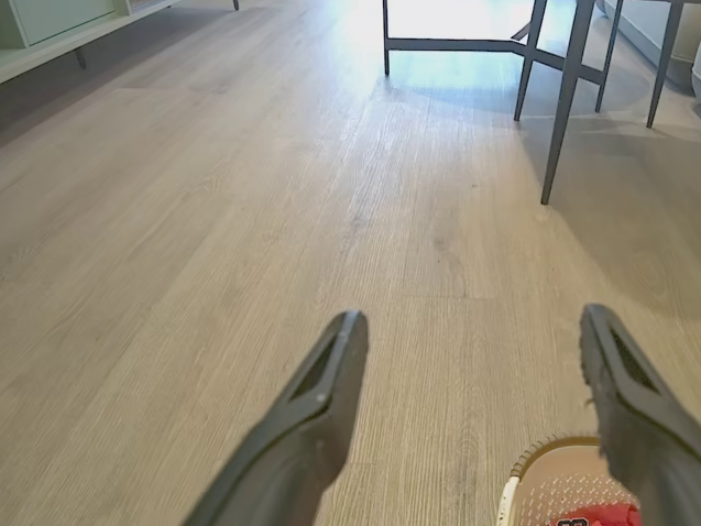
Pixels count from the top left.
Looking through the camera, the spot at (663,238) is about 37.2 inches away.
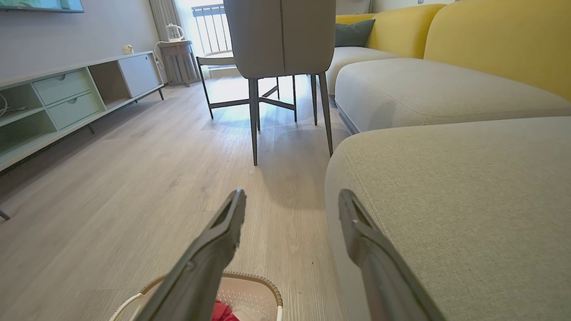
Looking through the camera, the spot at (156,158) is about 52.5 inches away.
